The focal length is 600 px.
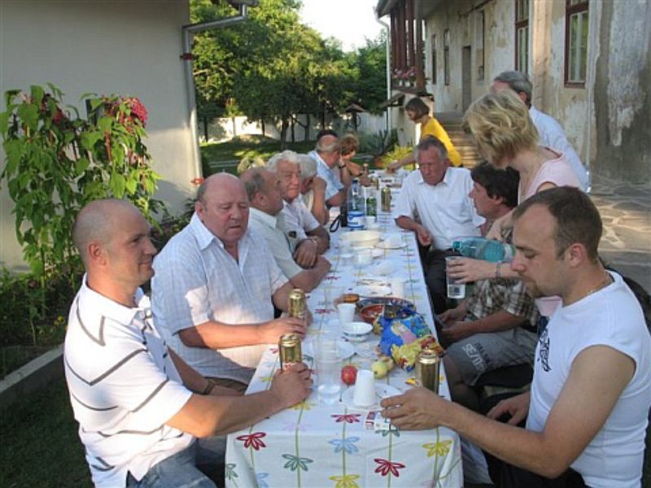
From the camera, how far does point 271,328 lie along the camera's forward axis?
7.90 ft

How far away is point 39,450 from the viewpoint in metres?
3.17

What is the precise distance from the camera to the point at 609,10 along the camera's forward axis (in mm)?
8391

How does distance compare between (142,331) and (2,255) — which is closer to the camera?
(142,331)

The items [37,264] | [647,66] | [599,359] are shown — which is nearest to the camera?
[599,359]

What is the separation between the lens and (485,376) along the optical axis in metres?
2.77

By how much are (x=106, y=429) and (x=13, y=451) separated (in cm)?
179

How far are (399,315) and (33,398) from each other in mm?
2468

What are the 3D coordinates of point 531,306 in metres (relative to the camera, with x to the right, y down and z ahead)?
(0.96, 0.29, 2.78)

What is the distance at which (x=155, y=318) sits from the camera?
2582 millimetres

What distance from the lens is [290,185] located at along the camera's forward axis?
400cm

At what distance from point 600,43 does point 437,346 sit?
8.15 m

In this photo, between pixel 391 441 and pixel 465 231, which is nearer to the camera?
pixel 391 441

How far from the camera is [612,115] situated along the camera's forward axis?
8586mm

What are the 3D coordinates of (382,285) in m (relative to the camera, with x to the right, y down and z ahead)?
(0.29, 0.21, 3.02)

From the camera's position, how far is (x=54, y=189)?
13.8ft

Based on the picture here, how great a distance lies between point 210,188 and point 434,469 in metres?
1.61

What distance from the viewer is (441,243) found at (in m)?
4.77

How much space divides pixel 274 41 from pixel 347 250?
21.0m

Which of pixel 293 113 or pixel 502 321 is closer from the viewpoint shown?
pixel 502 321

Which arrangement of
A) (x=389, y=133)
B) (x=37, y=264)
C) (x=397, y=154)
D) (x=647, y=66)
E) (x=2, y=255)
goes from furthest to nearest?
1. (x=389, y=133)
2. (x=397, y=154)
3. (x=647, y=66)
4. (x=2, y=255)
5. (x=37, y=264)

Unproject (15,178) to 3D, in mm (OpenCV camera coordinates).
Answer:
(-2079, -440, 4008)

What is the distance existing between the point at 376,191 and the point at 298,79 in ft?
60.5
